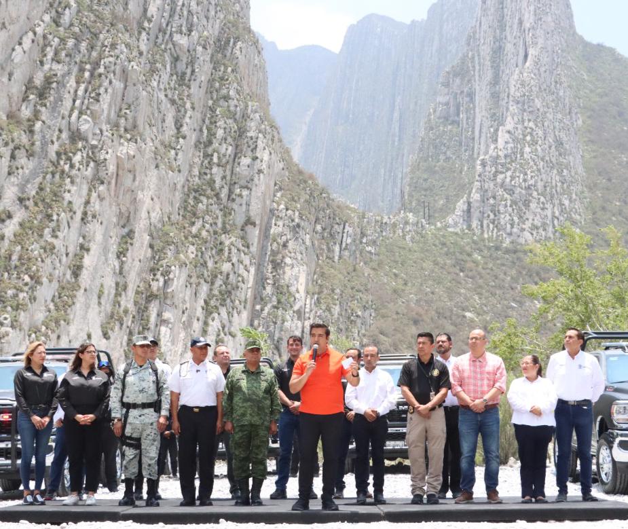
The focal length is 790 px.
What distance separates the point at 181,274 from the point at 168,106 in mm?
15319

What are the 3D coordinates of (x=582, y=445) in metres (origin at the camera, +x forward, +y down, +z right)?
(10.15, 2.32, 3.44)

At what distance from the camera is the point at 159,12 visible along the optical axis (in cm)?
7156

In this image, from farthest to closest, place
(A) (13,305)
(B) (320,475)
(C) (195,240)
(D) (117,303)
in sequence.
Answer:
(C) (195,240) → (D) (117,303) → (A) (13,305) → (B) (320,475)

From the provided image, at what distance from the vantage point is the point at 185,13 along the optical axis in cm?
7469

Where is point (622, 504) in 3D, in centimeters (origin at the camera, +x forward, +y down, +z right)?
(920, 280, 359)

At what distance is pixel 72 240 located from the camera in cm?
5141

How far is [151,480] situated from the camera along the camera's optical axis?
31.3ft

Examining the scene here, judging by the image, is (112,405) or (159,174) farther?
(159,174)

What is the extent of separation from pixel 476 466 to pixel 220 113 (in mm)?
63059

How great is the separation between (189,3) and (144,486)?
228ft

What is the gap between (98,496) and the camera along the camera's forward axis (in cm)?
1174

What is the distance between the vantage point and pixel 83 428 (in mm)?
9859

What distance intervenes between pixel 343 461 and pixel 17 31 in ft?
166

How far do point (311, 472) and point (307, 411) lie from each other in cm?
72

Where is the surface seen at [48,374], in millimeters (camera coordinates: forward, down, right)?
(10297, 1432, -3456)

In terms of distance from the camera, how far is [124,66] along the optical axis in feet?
195

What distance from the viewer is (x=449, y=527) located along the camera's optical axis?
8.27 m

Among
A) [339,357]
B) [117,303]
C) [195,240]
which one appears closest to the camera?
[339,357]

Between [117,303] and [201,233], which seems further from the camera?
[201,233]

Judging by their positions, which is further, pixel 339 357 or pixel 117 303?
pixel 117 303

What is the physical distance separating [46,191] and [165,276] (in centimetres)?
1308

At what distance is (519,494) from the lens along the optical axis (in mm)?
11398
